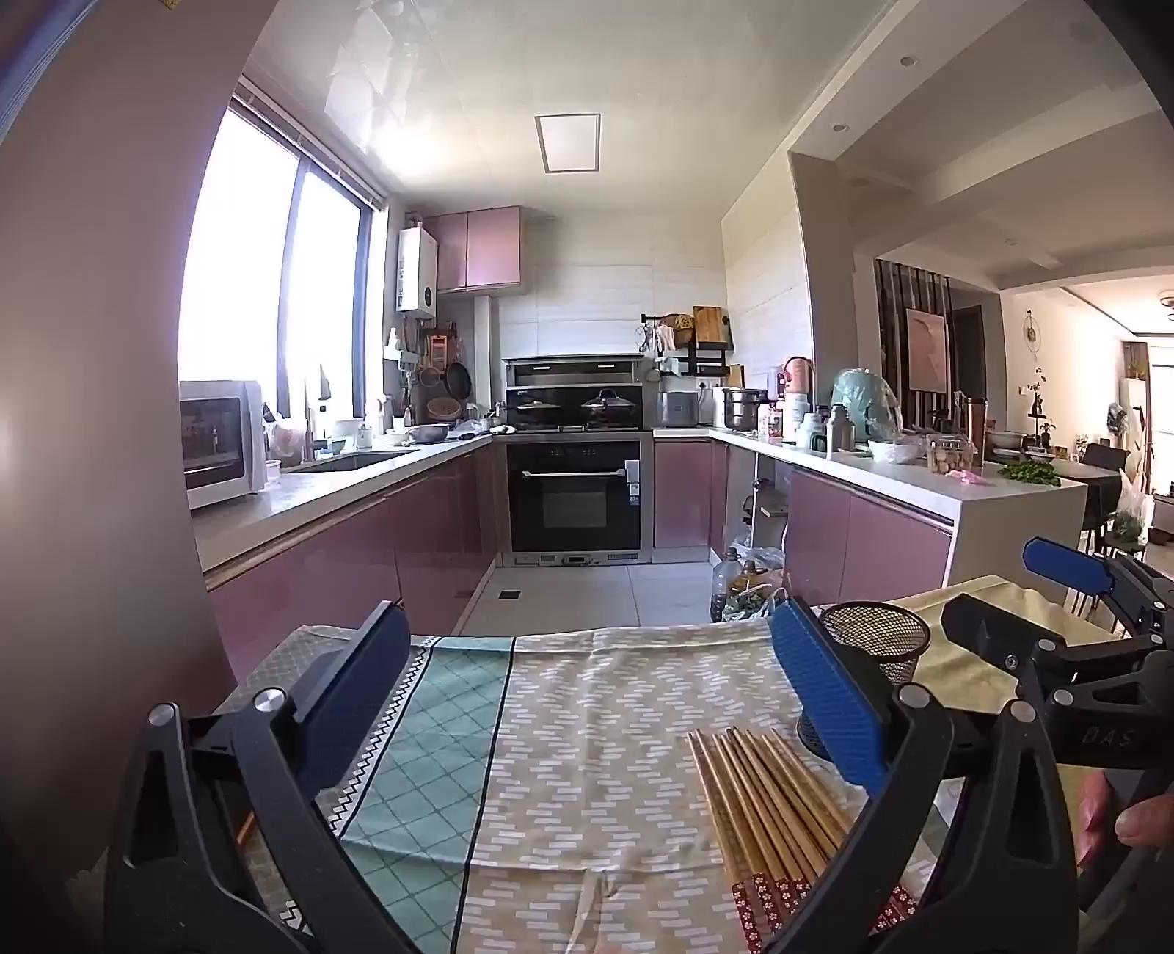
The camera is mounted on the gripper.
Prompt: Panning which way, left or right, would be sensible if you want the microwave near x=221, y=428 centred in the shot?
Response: Left.

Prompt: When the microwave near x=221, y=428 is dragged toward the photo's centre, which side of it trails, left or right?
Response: Left.

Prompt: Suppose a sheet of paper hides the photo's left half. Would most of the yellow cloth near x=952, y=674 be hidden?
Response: No.

